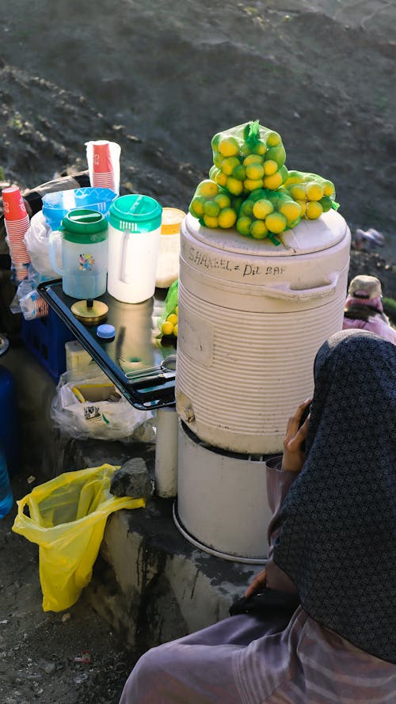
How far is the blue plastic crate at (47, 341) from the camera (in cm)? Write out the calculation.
Edges: (21, 318), (65, 370)
Physical span: about 31.8 cm
Span in pixels = sqrt((65 - 21)^2 + (370 - 318)^2) = 68 px
Focal length: about 820 px
Distance = focal length * physical span / span in pixels = 820 * 31.8 / 68 = 383.5 cm
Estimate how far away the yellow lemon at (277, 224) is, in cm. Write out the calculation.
Edges: (265, 223), (286, 223)
Physical span: about 6.2 cm
Span in pixels = 286 - 265 = 21 px
Distance = focal length * physical span / span in pixels = 820 * 6.2 / 21 = 242.1 cm
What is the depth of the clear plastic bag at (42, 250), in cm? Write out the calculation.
Edges: (38, 212), (51, 280)
Physical span: about 30.8 cm
Span in pixels = sqrt((51 - 38)^2 + (280 - 212)^2) = 69 px
Distance = focal length * physical span / span in pixels = 820 * 30.8 / 69 = 366.0 cm
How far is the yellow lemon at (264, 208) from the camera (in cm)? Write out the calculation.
Edges: (252, 210), (273, 210)
Physical span: about 6.1 cm
Span in pixels = 273 - 252 = 21 px
Distance = focal length * physical span / span in pixels = 820 * 6.1 / 21 = 238.2 cm
